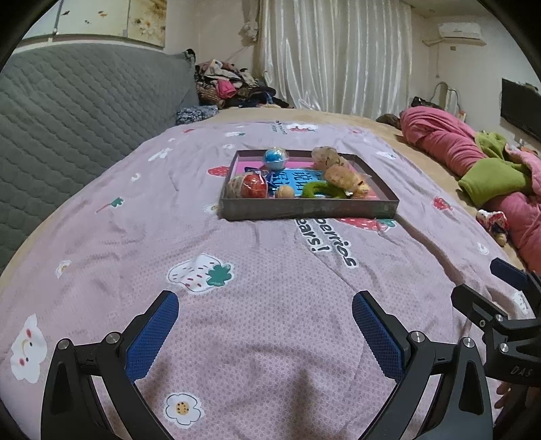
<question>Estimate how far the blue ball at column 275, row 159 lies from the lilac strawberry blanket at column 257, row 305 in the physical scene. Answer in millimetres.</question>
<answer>roughly 317mm</answer>
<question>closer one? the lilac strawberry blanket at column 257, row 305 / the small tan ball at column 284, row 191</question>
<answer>the lilac strawberry blanket</answer>
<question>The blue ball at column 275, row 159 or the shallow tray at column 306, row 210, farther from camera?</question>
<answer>the blue ball</answer>
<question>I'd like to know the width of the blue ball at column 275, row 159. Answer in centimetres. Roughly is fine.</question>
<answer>roughly 5cm</answer>
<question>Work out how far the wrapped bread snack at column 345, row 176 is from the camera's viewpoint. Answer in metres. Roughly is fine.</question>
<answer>roughly 0.33m</answer>
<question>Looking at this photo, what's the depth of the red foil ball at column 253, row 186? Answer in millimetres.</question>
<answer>roughly 310mm</answer>
